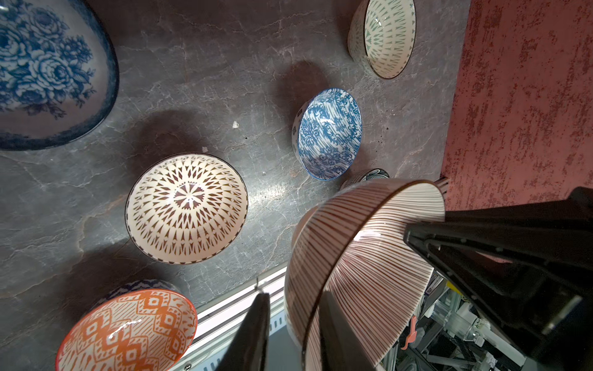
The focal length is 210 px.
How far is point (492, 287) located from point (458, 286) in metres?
0.016

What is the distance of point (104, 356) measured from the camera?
22.9 centimetres

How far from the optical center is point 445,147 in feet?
2.156

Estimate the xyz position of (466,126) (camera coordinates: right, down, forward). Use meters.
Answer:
(0.495, -0.154, 0.595)

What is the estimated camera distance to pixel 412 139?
0.502 meters

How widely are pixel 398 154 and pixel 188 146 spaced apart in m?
0.444

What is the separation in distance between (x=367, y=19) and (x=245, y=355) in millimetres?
411

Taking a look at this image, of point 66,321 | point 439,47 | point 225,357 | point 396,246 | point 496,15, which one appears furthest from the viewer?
point 496,15

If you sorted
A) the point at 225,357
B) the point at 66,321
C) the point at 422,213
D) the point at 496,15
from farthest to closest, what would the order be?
the point at 496,15
the point at 66,321
the point at 422,213
the point at 225,357

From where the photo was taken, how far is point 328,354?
0.219ft

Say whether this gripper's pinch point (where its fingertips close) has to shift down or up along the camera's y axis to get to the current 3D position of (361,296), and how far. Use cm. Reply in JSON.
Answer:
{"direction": "down", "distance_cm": 2.8}

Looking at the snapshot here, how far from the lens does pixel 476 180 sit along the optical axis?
24.08 inches

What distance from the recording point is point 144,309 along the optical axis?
10.13 inches

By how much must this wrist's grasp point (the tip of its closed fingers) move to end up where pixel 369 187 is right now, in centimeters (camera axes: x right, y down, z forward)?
(3.6, -4.9, 0.5)

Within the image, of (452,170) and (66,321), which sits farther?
(452,170)

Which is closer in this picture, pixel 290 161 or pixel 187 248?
pixel 187 248

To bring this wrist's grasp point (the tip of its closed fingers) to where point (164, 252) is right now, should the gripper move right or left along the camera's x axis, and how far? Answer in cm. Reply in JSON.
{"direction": "left", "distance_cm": 13.4}

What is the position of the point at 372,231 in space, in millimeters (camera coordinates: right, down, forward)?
(58, 33, 155)

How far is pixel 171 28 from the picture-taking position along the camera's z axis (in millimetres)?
211

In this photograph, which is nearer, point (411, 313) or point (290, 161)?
point (411, 313)

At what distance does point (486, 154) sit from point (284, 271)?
0.626 meters

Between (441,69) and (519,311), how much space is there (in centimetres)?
54.4

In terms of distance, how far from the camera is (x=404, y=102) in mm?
449

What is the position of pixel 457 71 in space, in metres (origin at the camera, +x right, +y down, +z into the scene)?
(0.416, -0.268, 0.529)

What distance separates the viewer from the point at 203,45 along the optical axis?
0.230m

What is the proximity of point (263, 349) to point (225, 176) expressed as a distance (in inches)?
7.51

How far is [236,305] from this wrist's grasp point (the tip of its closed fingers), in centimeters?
29.9
